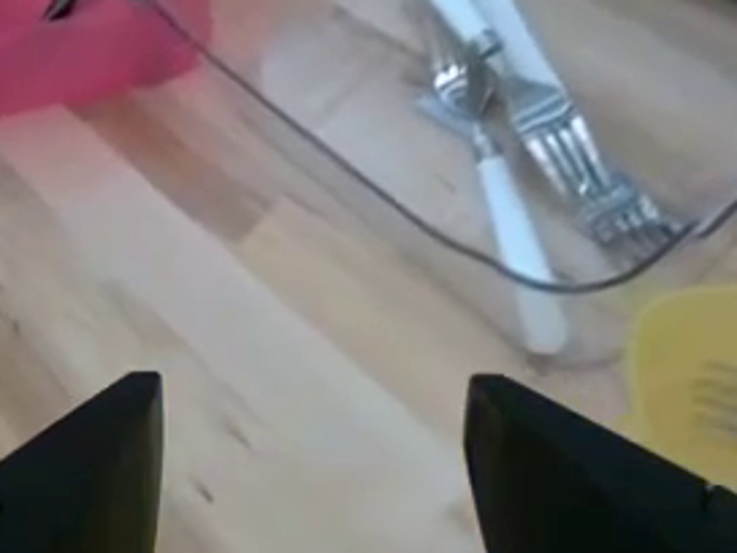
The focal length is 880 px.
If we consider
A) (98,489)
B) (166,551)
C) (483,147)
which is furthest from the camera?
(483,147)

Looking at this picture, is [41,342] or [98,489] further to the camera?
[41,342]

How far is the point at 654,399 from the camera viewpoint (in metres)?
0.338

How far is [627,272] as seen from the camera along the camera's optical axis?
0.359 m

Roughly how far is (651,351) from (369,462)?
4.45 inches

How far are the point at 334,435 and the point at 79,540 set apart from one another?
11.57 inches

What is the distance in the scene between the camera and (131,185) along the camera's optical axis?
1.417ft

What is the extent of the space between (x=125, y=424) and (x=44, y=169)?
1.308 feet

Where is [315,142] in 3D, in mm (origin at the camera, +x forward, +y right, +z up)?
(417, -27, 63)

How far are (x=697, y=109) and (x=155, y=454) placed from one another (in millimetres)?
338

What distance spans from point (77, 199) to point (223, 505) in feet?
0.591

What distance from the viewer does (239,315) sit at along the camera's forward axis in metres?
0.389

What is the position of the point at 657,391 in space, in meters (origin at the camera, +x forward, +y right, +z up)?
(0.339, 0.102, -0.042)

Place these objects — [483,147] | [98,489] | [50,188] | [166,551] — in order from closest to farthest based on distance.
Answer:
1. [98,489]
2. [166,551]
3. [483,147]
4. [50,188]

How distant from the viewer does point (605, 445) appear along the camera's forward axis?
8.9 cm

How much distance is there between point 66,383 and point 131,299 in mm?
49

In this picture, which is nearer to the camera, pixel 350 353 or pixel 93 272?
pixel 350 353

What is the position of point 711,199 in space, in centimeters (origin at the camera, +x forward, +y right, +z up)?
(36.6, 13.1, 3.0)

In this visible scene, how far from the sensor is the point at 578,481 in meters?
0.081

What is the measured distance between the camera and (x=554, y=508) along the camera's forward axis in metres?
0.086

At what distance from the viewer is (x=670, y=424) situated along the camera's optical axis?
333 millimetres

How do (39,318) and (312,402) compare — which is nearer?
(312,402)

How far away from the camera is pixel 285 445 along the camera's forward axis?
1.181ft
